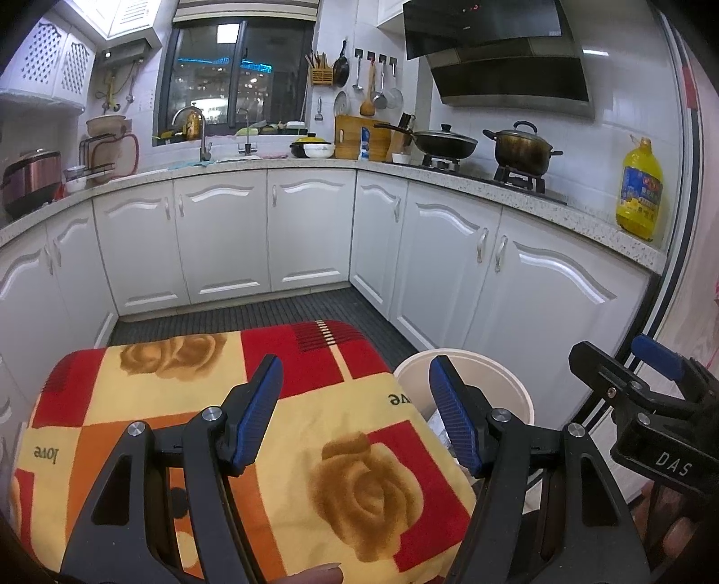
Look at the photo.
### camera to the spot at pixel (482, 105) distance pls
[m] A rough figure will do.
Around 1.10 meters

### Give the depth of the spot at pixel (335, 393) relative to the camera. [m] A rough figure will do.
Around 0.32 meters

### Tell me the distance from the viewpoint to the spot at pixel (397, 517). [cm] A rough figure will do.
Around 19 centimeters

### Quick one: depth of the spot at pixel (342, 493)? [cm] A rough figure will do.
Around 21 centimeters

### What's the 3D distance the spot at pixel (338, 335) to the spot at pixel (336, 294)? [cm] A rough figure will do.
Around 116 centimeters

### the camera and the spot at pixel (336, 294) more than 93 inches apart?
No

